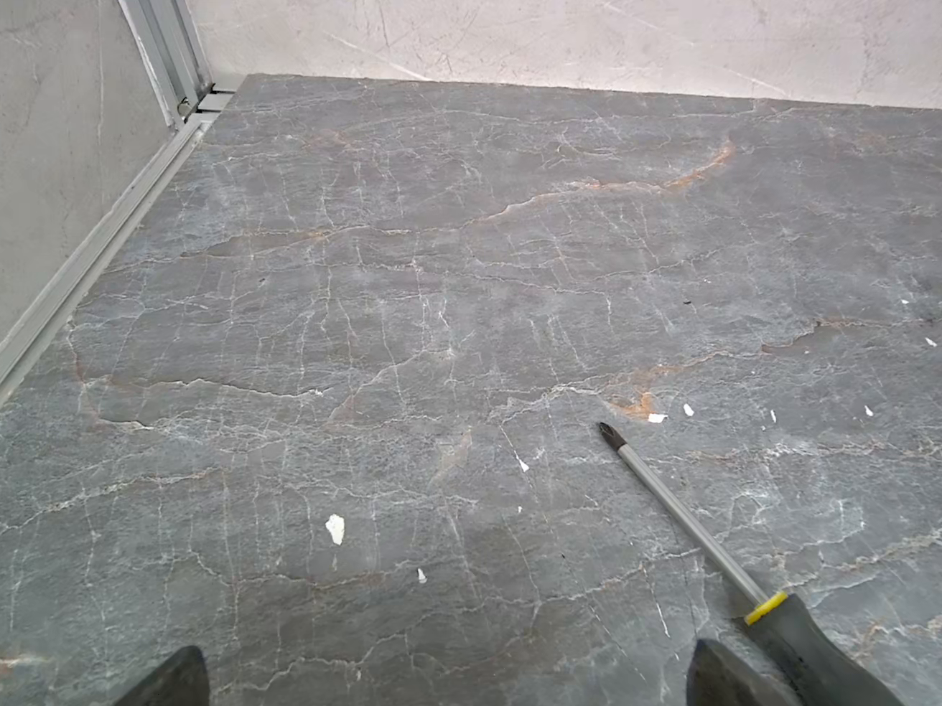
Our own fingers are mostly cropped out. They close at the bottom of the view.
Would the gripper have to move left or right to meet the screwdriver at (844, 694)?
For the screwdriver at (844, 694), it's right.
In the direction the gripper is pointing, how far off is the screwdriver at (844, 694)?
0.8 inches from the fingertips.
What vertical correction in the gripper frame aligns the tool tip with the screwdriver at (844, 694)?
It's 1.3 inches down.
